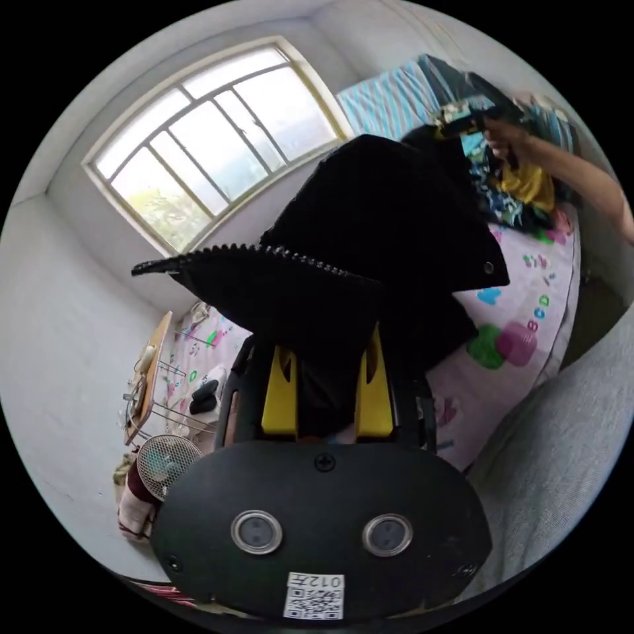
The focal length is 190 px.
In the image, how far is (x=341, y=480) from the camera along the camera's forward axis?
1.67 inches

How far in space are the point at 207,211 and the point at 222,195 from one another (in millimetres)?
191

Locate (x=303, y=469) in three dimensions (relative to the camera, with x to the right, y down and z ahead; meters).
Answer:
(-0.005, 0.043, 0.045)

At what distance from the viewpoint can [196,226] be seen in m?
1.31

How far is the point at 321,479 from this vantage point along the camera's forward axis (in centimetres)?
4.3

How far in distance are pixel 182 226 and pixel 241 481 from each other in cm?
191.6

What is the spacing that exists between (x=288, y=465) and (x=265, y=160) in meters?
1.94

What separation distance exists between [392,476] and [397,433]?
0.064 ft

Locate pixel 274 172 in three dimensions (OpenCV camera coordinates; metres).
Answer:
(-0.401, -1.338, 1.300)

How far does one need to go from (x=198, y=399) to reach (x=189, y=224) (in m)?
1.51

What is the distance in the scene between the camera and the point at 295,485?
41 millimetres

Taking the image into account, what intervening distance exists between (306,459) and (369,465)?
0.02 m

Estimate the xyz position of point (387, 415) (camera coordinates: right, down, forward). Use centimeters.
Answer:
(2.7, 3.7, 6.6)

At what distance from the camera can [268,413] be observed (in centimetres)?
6.7

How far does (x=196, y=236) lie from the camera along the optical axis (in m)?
1.32

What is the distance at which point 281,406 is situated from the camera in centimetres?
7.0

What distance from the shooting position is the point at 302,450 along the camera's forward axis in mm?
50

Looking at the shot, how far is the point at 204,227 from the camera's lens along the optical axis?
4.338 ft
